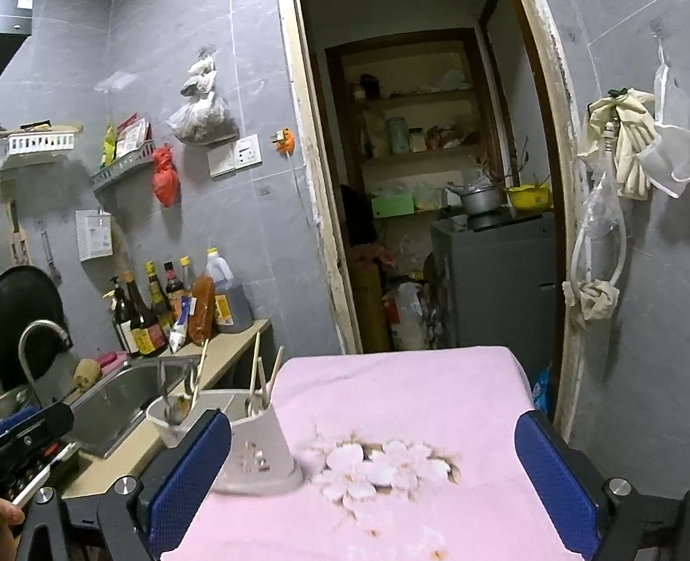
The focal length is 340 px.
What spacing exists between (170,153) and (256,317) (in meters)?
0.595

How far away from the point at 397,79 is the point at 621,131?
1722mm

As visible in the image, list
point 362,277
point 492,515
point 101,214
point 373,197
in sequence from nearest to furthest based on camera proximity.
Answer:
1. point 492,515
2. point 101,214
3. point 362,277
4. point 373,197

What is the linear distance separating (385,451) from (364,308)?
4.707 feet

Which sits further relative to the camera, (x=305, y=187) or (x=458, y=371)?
(x=305, y=187)

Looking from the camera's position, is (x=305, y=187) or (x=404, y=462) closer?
(x=404, y=462)

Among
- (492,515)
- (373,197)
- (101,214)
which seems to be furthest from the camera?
(373,197)

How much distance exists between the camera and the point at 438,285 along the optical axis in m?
1.690

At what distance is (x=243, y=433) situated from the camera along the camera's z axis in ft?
1.087

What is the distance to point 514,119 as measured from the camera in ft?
5.004

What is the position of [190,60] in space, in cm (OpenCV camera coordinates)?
(-50.2, -71.6, 83.6)

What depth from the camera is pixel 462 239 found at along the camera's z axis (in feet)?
3.882

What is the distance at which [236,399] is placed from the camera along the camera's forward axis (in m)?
0.391

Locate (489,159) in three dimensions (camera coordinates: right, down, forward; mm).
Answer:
(856, -756, 1838)

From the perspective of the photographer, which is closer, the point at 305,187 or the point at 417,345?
the point at 305,187

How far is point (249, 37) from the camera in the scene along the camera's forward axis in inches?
31.13

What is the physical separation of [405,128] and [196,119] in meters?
1.501

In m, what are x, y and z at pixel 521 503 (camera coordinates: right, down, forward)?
(0.186, 0.234, 0.266)

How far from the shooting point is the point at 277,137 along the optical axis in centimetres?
83.8

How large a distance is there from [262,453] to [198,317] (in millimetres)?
650

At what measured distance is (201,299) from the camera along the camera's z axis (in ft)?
2.966

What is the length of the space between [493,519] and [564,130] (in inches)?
36.49

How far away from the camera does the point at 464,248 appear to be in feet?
3.903
